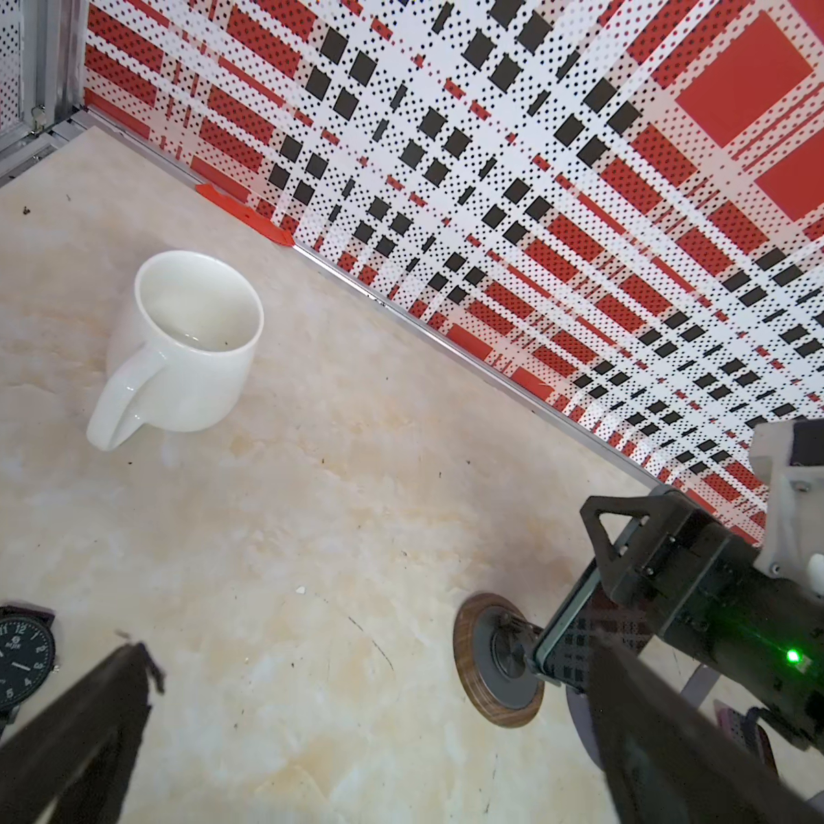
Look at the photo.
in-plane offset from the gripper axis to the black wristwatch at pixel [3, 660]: left: 18 cm, then down: 12 cm
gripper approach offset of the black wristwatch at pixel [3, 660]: 9 cm
